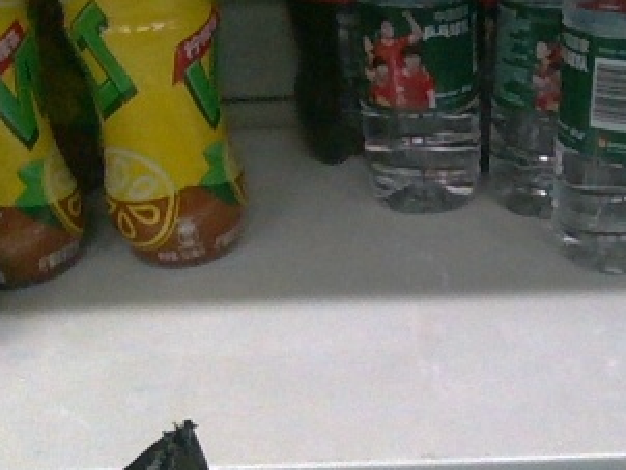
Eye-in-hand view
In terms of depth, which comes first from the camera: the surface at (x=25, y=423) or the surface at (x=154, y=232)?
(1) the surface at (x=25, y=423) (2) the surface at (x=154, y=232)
1
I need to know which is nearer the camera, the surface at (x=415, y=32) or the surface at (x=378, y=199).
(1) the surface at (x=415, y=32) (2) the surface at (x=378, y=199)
1
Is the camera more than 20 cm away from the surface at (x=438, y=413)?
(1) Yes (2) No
1
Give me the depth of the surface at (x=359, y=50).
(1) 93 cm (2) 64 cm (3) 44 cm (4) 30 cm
3
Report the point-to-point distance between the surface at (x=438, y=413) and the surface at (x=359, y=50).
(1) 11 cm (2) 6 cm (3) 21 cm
3
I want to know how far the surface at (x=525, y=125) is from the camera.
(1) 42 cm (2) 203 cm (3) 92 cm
1
